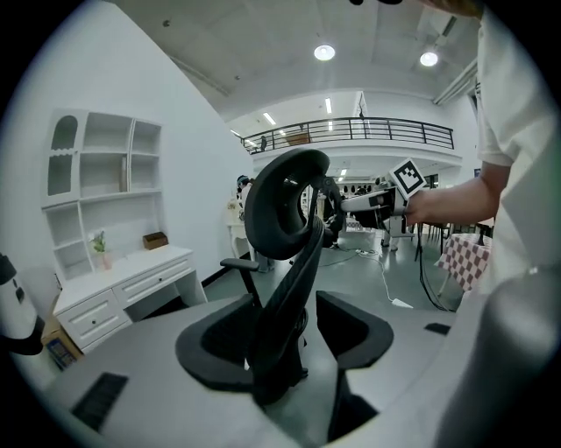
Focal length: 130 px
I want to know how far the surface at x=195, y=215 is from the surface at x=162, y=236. Best guess: 54cm.
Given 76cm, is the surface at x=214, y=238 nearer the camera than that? no
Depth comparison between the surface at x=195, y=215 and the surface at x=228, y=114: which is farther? The surface at x=228, y=114 is deeper.
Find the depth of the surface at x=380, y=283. The camera is 144cm from the surface at x=380, y=283.
